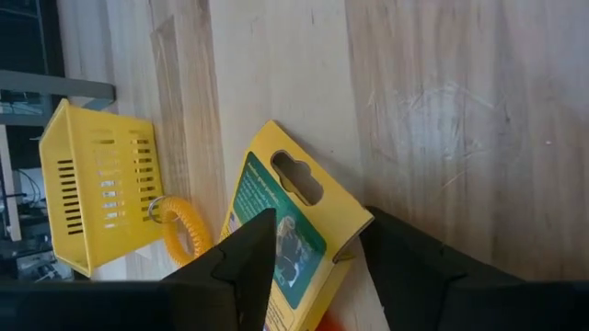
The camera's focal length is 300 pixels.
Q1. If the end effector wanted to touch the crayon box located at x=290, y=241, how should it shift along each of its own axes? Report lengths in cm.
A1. 1.2 cm left, 0.2 cm down, 1.0 cm back

